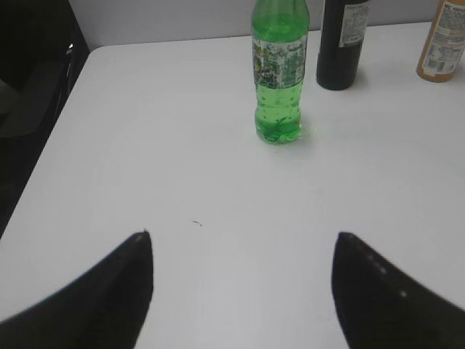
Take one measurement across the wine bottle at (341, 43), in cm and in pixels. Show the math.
Real size ≈ 5.6 cm
Edge pixels: (321, 40), (361, 46)
Size in pixels = sqrt((361 - 321)^2 + (46 - 40)^2) = 40 px
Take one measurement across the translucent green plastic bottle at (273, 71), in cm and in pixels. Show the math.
Real size ≈ 5.6 cm
Edge pixels: (254, 71), (304, 71)
Size in pixels = 304 - 254 = 50 px
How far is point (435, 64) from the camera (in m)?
0.526
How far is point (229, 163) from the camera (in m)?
0.469
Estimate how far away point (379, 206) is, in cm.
40.9
